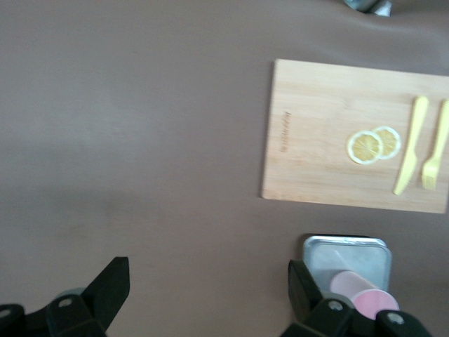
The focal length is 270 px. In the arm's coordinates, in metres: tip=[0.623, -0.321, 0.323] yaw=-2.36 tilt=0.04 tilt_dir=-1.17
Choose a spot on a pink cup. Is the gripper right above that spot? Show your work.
Pink cup: pixel (370, 300)
Where the gripper would land: (218, 196)
Error right in the picture: about 0.208 m
Error up in the picture: about -0.130 m
Picture right, in the arm's axes = (cos(yaw), sin(yaw)) = (cos(-2.36), sin(-2.36)) = (-0.710, -0.704)
Picture up, in the arm's axes = (-sin(yaw), cos(yaw)) = (0.704, -0.710)
Move = error right * picture right + error up * picture up = 0.208 * (-0.710, -0.704) + (-0.130) * (0.704, -0.710) = (-0.239, -0.054) m
New position = tip + move = (0.623, -0.321) + (-0.239, -0.054) = (0.384, -0.375) m
Length of the move = sqrt((-0.239)^2 + (-0.054)^2) = 0.245 m
Lined up (within 0.02 m)? 0.245 >= 0.02, so no
